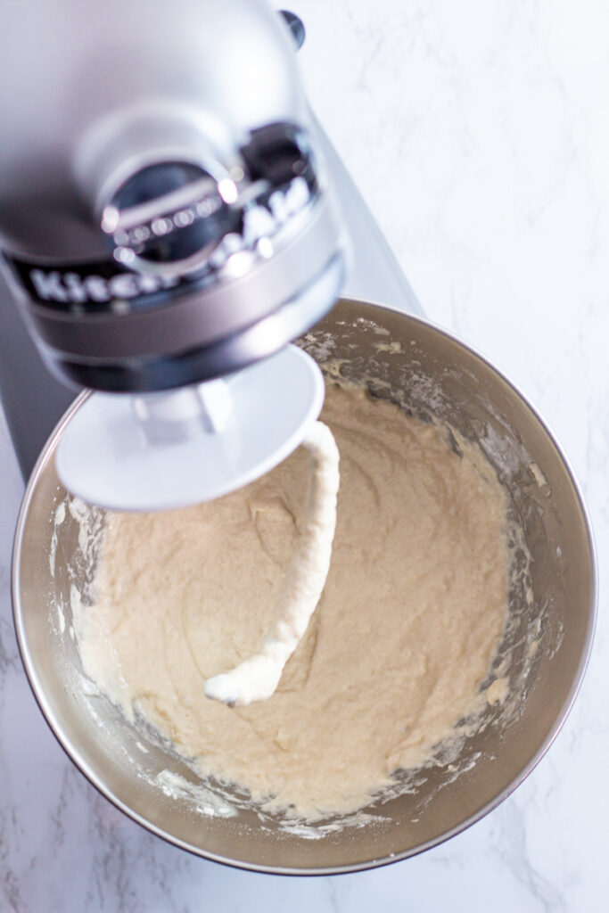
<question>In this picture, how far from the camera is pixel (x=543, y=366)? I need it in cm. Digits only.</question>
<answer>58.1</answer>
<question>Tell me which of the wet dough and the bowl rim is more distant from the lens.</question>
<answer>wet dough</answer>
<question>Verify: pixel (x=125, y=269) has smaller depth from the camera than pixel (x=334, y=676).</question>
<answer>Yes.</answer>
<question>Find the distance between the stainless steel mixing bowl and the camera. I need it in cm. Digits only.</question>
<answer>49.4</answer>
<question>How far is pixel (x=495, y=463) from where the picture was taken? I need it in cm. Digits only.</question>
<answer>51.1</answer>
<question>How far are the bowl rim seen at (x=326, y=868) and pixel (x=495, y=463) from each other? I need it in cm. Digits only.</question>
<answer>17.7</answer>
